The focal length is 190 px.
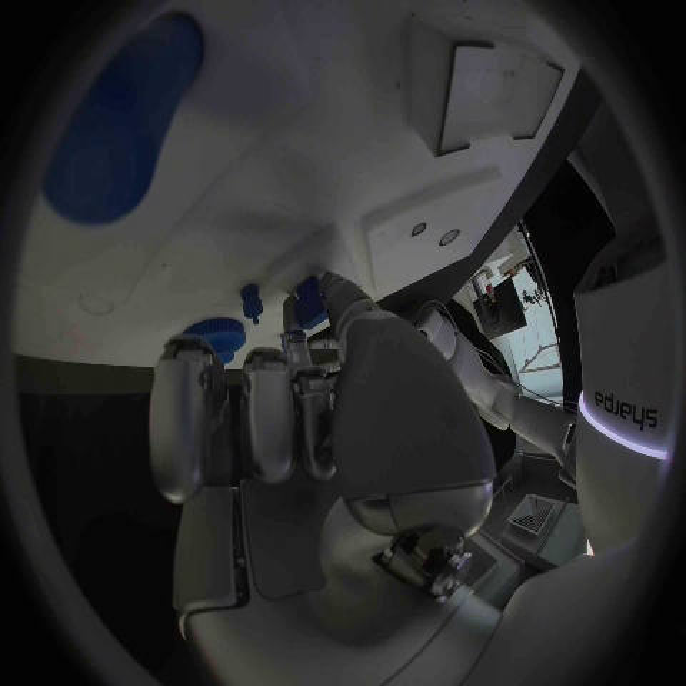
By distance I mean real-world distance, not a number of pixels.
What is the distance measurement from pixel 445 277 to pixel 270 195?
1.078 feet

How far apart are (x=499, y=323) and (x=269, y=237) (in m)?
1.852

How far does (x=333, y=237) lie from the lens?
0.367ft

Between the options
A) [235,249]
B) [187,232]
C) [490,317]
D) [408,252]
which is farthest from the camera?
[490,317]

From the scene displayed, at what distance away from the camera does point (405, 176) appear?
8.8 centimetres

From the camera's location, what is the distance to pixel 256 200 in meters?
0.072

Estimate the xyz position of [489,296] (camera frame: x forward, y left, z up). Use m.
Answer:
(1.310, -1.275, 0.306)

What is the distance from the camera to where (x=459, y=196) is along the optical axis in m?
0.104

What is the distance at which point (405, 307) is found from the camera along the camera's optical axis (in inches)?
15.30

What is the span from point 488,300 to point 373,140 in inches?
71.11

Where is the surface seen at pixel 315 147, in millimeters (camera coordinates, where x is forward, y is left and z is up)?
(62, 10, 62)

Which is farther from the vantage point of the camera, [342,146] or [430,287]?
[430,287]

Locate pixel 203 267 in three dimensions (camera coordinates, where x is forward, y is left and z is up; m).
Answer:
(0.088, 0.076, 0.033)

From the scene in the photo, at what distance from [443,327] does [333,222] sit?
313mm

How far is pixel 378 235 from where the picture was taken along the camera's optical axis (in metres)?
0.120

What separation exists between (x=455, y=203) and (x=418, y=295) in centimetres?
24.1

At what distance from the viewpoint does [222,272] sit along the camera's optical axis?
9.9cm

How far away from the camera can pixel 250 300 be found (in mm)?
123

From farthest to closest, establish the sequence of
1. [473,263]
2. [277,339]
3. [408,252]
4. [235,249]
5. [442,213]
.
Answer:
[473,263], [277,339], [408,252], [442,213], [235,249]

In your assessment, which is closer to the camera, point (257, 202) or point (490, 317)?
point (257, 202)

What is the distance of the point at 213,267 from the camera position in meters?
0.093

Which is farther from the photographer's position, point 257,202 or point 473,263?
point 473,263

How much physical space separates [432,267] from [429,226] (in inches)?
4.06
